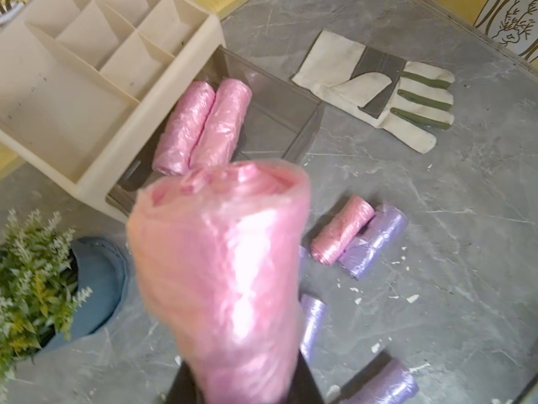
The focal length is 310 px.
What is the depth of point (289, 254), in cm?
6.9
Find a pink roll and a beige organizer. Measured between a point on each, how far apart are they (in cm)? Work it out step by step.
Pink roll: pixel (212, 154), depth: about 30.6 cm
Beige organizer: pixel (117, 15), depth: about 29.1 cm
Offset in the image plane: about 15.0 cm
Depth offset = 30.6 - 29.1 = 1.5 cm
Straight-line distance = sqrt(offset in the image plane^2 + depth offset^2) = sqrt(15.0^2 + 1.5^2) = 15.1 cm
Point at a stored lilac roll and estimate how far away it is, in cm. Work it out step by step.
Pixel: (388, 224)
Edge pixels: (345, 270), (399, 210)
Size in pixels = sqrt((399 - 345)^2 + (270 - 210)^2) = 81 px
True size: about 10.5 cm
Depth = focal length * true size / size in pixels = 310 * 10.5 / 81 = 40.2 cm
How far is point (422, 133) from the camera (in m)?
0.487
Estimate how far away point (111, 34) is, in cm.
31.5
